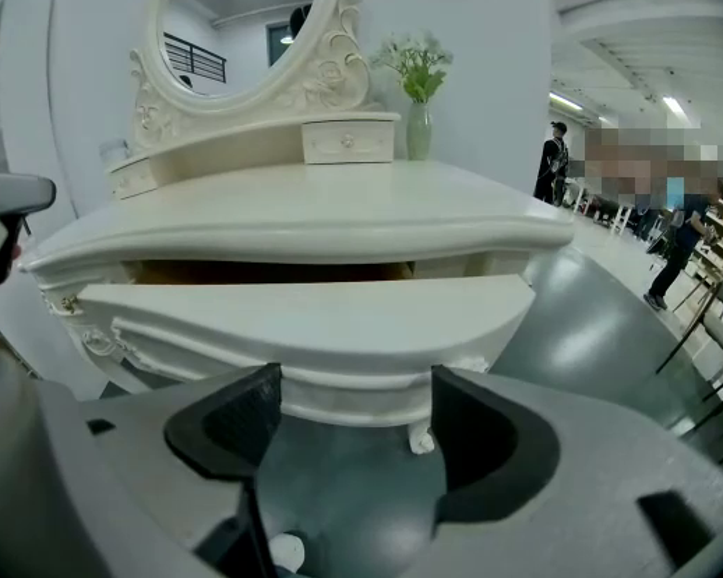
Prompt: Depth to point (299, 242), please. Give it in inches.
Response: 4.9

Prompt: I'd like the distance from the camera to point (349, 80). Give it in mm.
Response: 322

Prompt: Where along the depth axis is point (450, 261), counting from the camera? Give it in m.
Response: 0.203

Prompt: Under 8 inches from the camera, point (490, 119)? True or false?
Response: False.

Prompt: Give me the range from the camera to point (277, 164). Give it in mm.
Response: 395

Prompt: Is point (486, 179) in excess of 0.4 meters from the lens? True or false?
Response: False.

